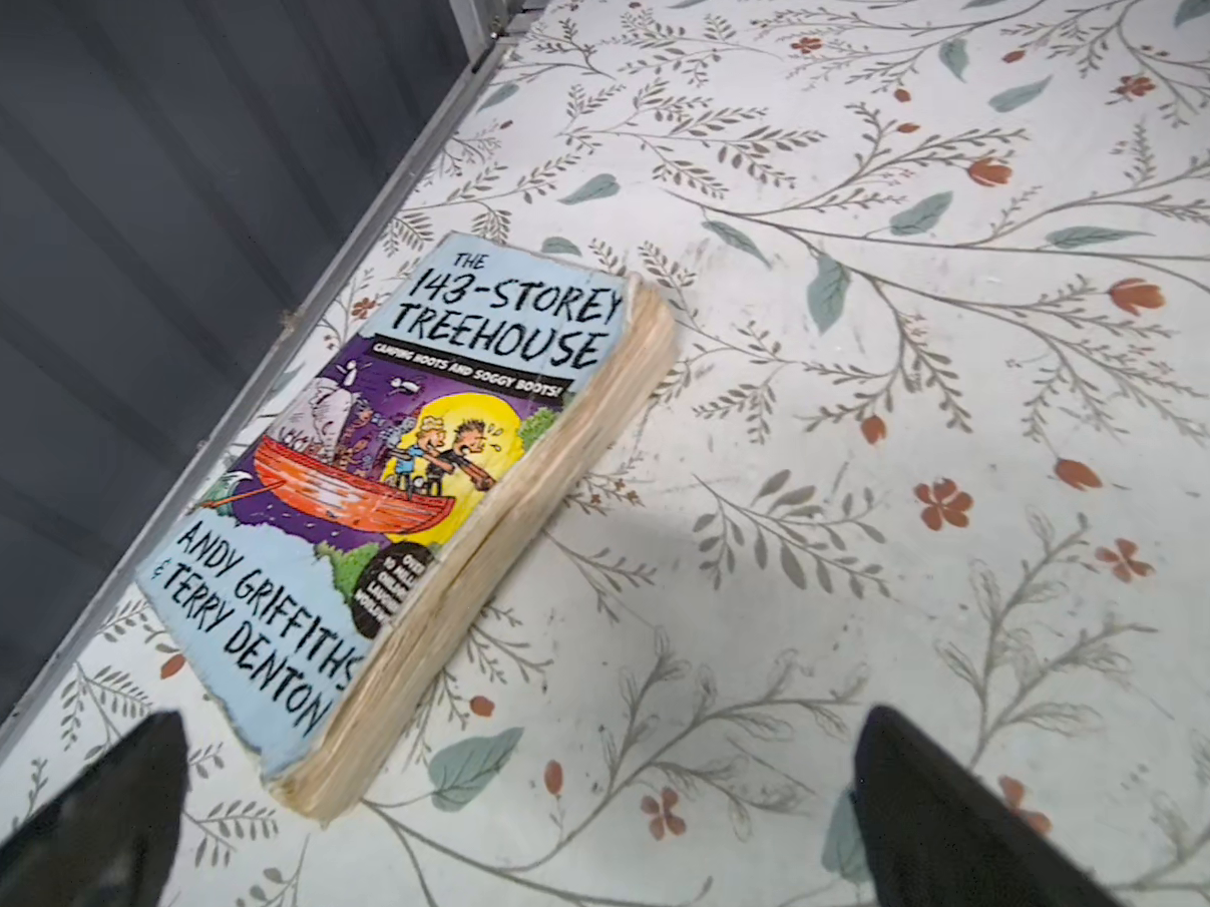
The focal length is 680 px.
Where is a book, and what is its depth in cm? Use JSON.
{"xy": [319, 579], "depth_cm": 23.4}
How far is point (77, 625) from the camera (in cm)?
35.0
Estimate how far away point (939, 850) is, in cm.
7.6
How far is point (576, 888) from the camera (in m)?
0.187
